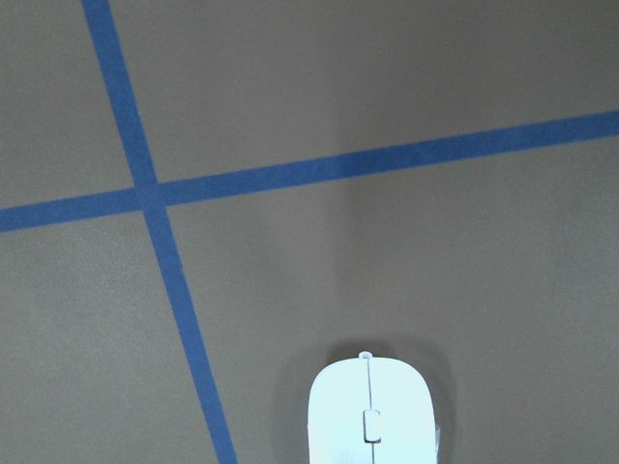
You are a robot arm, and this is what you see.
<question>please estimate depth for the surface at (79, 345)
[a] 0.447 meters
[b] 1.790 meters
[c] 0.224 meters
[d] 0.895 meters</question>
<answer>c</answer>
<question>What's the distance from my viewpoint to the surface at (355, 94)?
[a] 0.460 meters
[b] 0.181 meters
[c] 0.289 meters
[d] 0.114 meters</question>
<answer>b</answer>
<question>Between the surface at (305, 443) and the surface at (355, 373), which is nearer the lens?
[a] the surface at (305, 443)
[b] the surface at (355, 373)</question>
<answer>b</answer>
